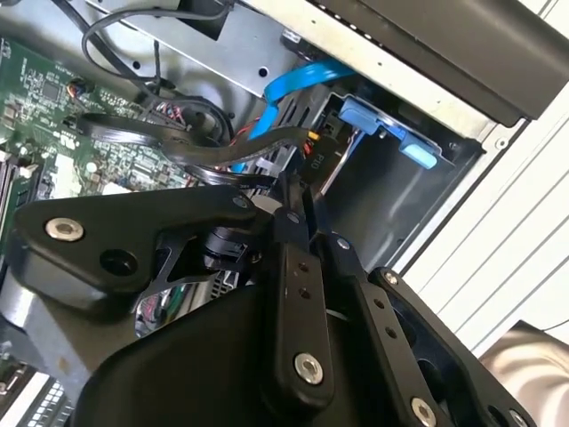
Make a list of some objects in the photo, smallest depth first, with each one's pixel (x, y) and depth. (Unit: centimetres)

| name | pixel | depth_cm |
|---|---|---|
| blue plastic drive bracket | [356, 114] | 14.7 |
| green circuit board | [41, 157] | 29.5 |

